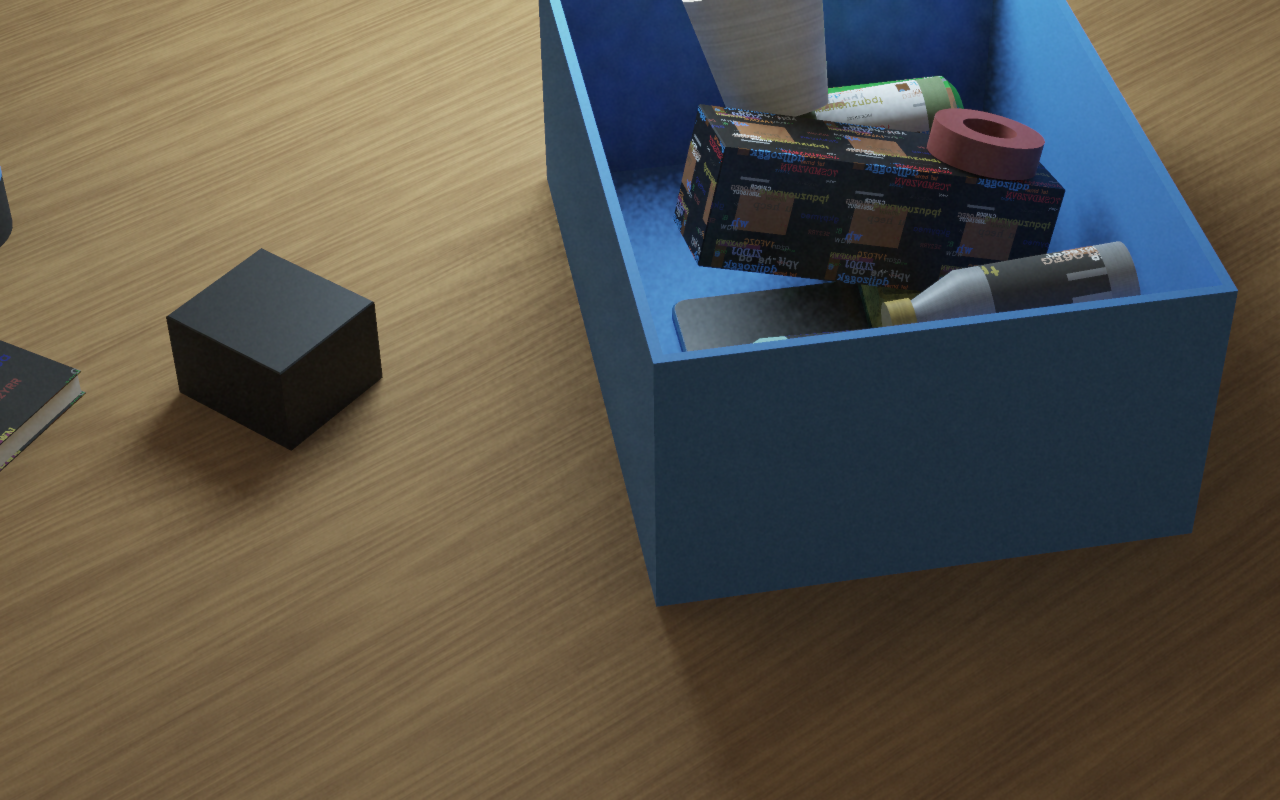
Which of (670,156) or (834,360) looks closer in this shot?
(834,360)

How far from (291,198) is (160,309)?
0.134 m

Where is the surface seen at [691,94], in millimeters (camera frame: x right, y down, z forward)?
(33, -198, 1556)

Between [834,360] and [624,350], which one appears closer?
[834,360]

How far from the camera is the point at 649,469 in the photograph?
4.078 feet

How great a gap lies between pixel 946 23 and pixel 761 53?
0.224 m

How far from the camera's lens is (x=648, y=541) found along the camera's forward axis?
1286 mm

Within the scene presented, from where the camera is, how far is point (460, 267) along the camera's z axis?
1.514 metres

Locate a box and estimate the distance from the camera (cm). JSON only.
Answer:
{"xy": [848, 203], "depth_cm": 134.7}

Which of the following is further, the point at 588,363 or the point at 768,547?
the point at 588,363

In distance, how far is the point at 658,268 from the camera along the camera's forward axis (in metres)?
1.506

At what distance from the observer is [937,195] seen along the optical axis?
53.38 inches

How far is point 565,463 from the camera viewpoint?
4.510 ft

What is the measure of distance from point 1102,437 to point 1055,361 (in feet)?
0.214

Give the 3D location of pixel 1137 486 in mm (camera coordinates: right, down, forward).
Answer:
(268, 47, 1293)

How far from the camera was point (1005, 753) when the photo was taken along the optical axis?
1.207 metres

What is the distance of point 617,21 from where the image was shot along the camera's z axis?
1.510 meters

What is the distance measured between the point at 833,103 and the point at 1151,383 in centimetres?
30.1
